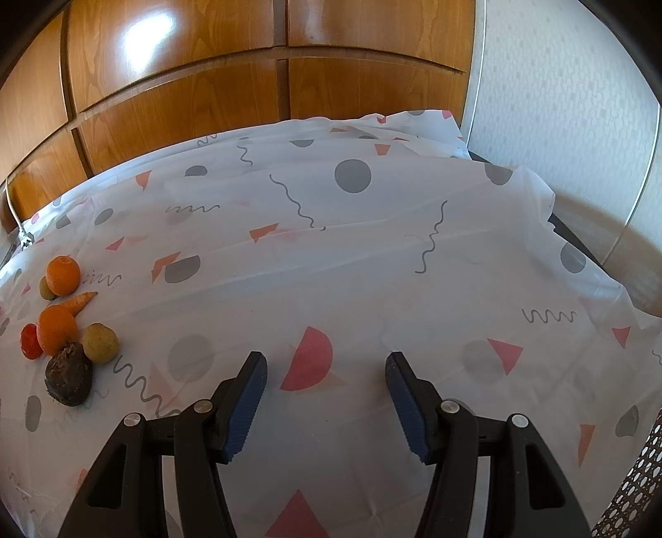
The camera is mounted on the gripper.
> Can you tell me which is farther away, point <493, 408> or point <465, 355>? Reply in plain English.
My answer is point <465, 355>.
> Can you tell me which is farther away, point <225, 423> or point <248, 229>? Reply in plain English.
My answer is point <248, 229>.
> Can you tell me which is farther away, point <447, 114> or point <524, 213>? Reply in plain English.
My answer is point <447, 114>.
